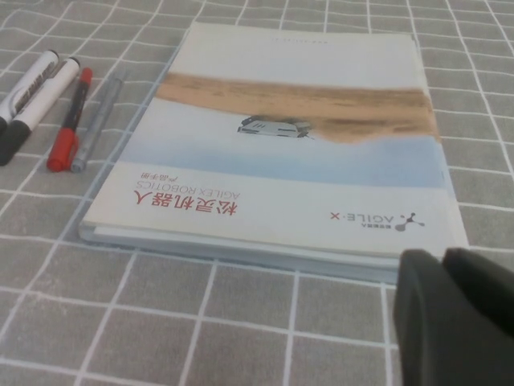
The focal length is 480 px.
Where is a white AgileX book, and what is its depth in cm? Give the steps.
Pixel: (282, 137)
Opposite edges: (139, 123), (446, 166)
Apparent size = sqrt((446 - 139)**2 + (166 - 123)**2) = 310 px
True size ~ 21.5 cm
Distance = focal length * true size / apparent size = 480 * 21.5 / 310 = 33.3 cm
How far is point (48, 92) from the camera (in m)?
0.398
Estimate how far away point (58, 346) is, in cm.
24.1
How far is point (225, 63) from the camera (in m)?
0.427
